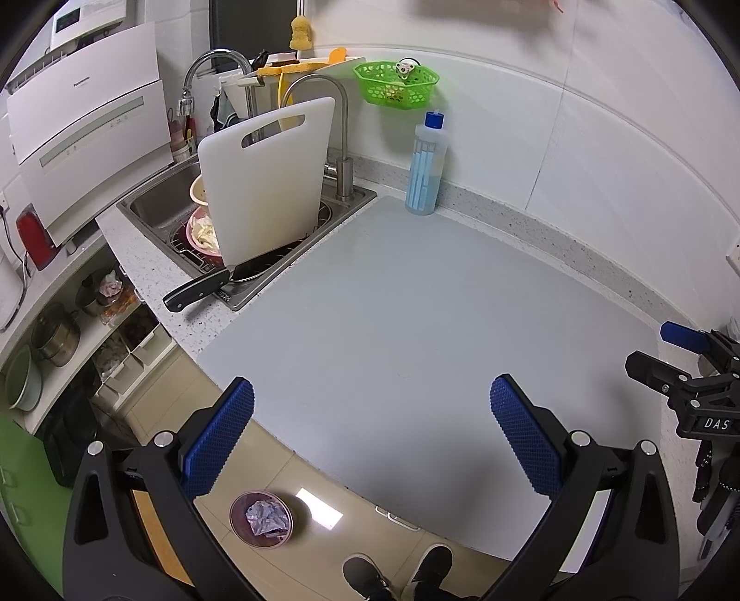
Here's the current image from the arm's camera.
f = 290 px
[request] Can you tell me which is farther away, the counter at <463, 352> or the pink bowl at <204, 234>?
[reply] I'd go with the pink bowl.
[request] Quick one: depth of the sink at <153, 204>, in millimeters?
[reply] About 721 millimeters.
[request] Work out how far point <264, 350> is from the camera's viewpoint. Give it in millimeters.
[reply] 343 millimeters from the camera.
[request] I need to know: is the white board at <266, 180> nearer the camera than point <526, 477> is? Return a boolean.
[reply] false
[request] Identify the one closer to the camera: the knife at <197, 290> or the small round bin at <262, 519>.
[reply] The knife.
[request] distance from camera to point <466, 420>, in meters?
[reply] I'd estimate 0.295 meters.
